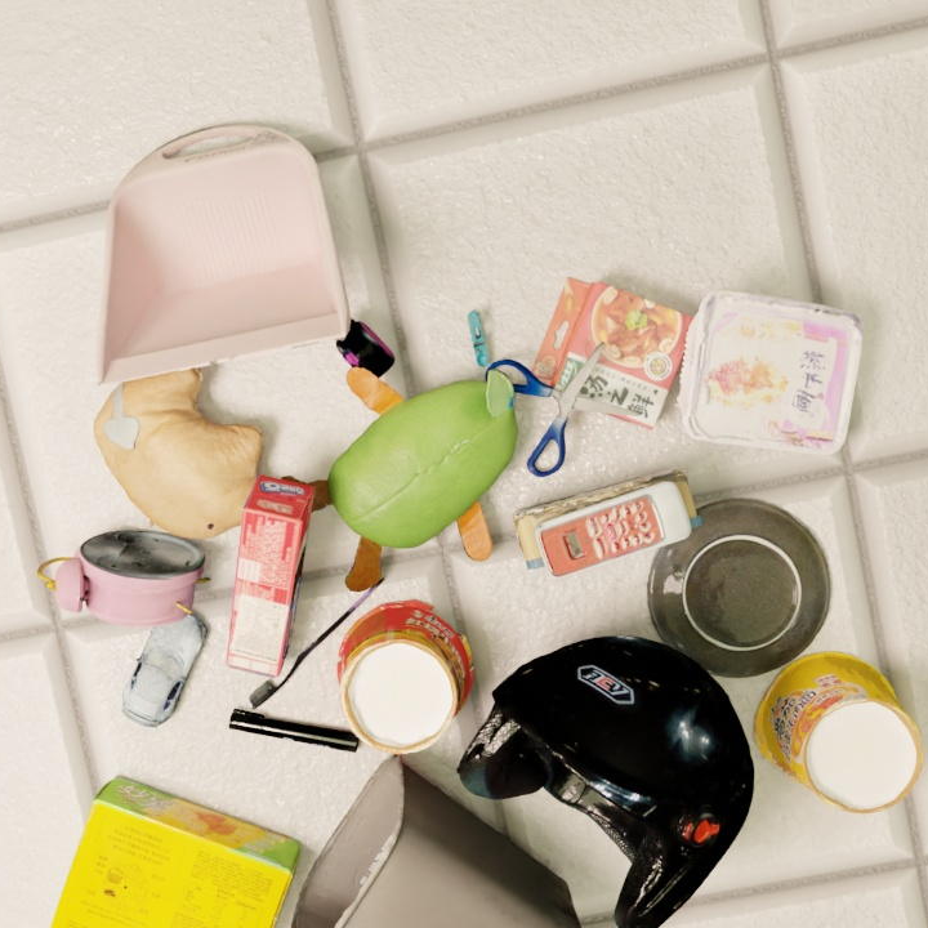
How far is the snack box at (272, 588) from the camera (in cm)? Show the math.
Endpoints: (283, 477), (248, 672)
Real size ≈ 18.5 cm
Apparent size = √((283 − 248)² + (672 − 477)²) = 198 px
Focal length ≈ 1180 px
Distance = focal length × real size / apparent size = 1180 × 18.5 / 198 = 110.3 cm
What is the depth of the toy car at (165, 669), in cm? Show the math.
Endpoints: (191, 612), (143, 726)
Real size ≈ 12.3 cm
Apparent size = √((191 − 143)² + (726 − 612)²) = 124 px
Distance = focal length × real size / apparent size = 1180 × 12.3 / 124 = 117.0 cm
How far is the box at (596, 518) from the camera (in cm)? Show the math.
Endpoints: (519, 547), (693, 501)
Real size ≈ 17.0 cm
Apparent size = √((693 − 519)² + (547 − 501)²) = 180 px
Distance = focal length × real size / apparent size = 1180 × 17.0 / 180 = 111.4 cm
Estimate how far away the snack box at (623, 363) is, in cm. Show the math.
Endpoints: (548, 326), (676, 376)
Real size ≈ 13.1 cm
Apparent size = √((676 − 548)² + (376 − 326)²) = 137 px
Distance = focal length × real size / apparent size = 1180 × 13.1 / 137 = 112.8 cm
